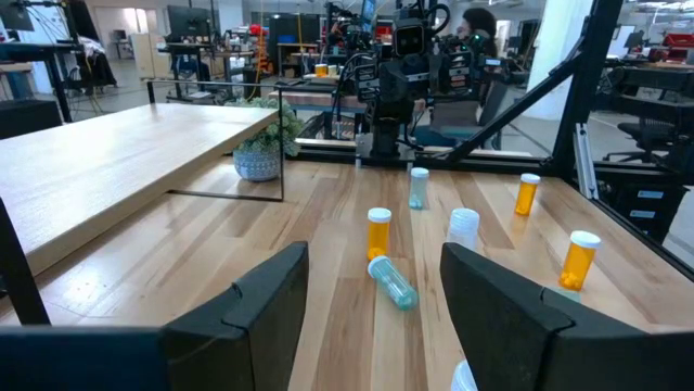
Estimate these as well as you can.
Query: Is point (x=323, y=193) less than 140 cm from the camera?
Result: Yes.
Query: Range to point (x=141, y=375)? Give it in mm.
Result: 35 mm.
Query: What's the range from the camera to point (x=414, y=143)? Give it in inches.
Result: 29.7 in.
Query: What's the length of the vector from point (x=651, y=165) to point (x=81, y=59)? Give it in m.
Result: 4.787 m.
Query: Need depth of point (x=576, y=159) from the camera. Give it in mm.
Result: 664 mm.
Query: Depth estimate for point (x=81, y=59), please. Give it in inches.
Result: 145.5 in.
